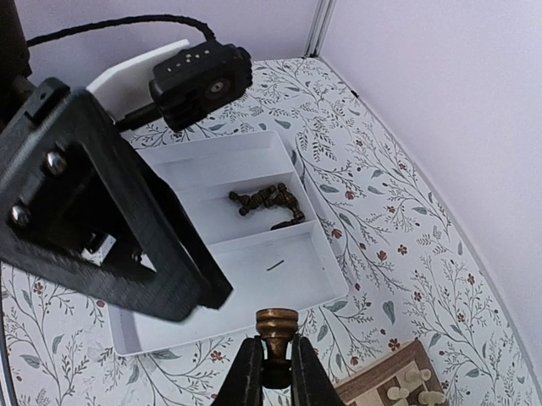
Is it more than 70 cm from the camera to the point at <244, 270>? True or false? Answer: False
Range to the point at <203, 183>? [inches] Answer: That's 15.7 in.
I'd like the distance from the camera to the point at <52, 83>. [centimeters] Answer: Approximately 8.4 cm.
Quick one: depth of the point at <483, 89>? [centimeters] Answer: Its depth is about 35.2 cm.
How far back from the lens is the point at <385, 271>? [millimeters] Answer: Close to 372 mm.
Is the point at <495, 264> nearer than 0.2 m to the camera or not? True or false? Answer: False
